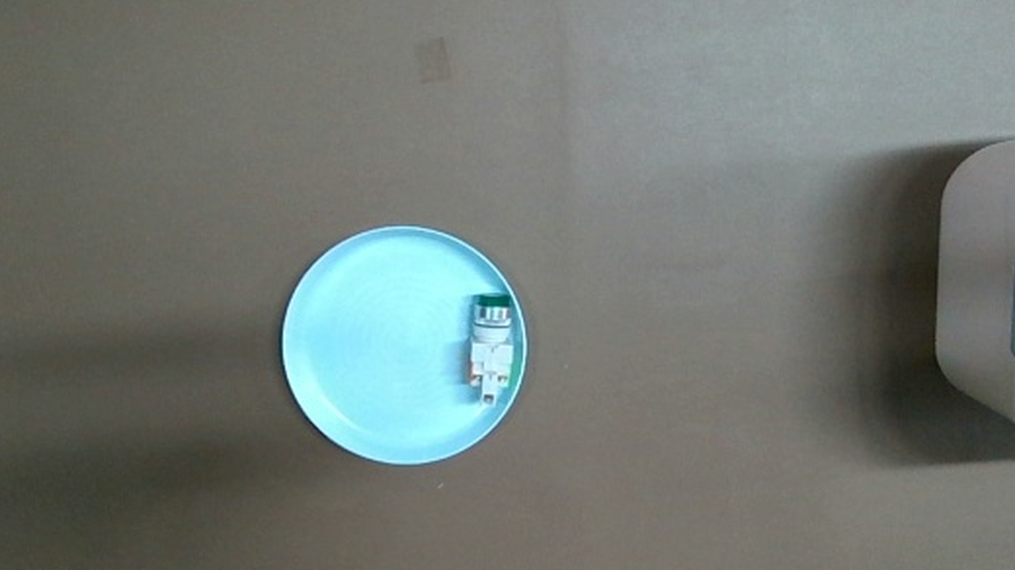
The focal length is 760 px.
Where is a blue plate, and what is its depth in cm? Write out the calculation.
Location: (377, 323)
Opposite edges: (405, 227), (405, 463)
Span in pixels = 463 - 227 = 236 px
Real span ~ 18.3 cm
Distance = focal length * real span / span in pixels = 760 * 18.3 / 236 = 58.9 cm
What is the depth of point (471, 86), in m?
0.557
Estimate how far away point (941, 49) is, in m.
0.558
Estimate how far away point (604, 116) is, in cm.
56.3
